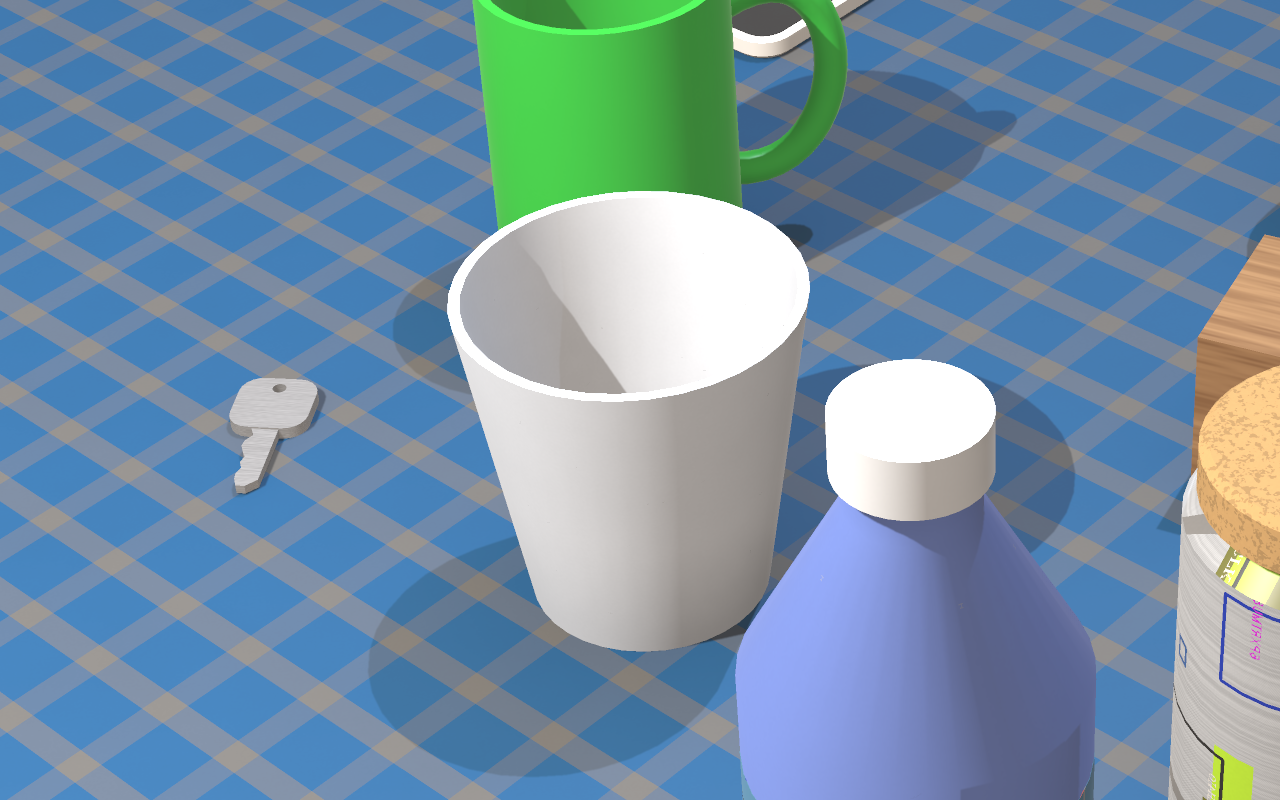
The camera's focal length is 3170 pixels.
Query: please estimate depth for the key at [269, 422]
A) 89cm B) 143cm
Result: A)
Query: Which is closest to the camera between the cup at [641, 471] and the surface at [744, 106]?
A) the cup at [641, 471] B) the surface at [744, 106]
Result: A)
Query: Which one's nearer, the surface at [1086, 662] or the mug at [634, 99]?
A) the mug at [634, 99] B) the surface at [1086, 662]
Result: B)
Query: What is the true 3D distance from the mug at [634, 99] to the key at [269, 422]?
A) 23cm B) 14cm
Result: B)
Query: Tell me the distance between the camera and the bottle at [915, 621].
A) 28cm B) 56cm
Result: B)
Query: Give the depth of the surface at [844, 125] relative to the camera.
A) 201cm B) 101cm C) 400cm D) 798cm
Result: B)
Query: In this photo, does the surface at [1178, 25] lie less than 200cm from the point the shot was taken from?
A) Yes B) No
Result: A)
